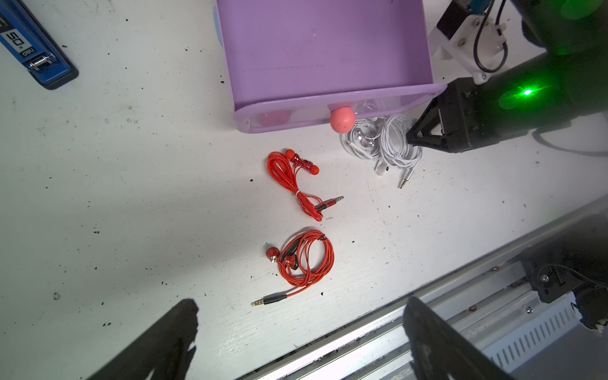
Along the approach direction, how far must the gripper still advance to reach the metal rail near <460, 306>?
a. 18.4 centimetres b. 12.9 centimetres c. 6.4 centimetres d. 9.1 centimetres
b
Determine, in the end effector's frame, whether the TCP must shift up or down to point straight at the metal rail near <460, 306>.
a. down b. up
a
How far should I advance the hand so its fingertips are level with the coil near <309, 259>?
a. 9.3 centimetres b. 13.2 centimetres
b
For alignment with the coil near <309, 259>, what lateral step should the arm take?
1.2 centimetres right
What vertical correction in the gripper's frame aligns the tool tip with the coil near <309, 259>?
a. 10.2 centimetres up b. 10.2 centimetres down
b
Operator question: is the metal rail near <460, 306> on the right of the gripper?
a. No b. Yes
b
